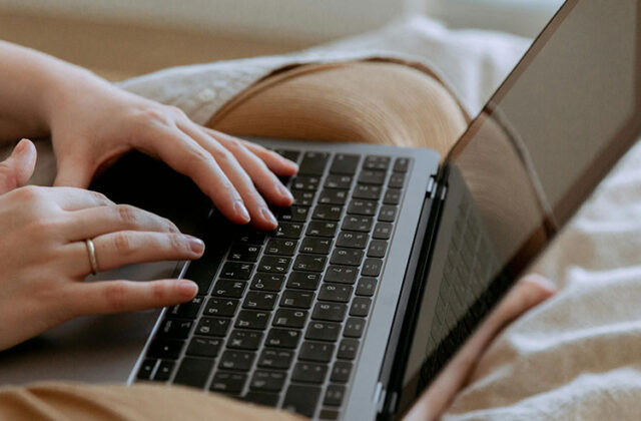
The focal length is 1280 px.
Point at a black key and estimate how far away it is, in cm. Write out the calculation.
Position in the image: (193, 372)
Endpoints: (173, 381), (212, 363)
Span in the image = sqrt((212 - 173)^2 + (381 - 363)^2) = 43 px
Actual span ≈ 2.4 cm
Distance = focal length * actual span / span in the image = 1280 * 2.4 / 43 = 71.4 cm
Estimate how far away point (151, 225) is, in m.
0.776
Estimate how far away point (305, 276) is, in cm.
78.3
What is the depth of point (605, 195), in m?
0.973
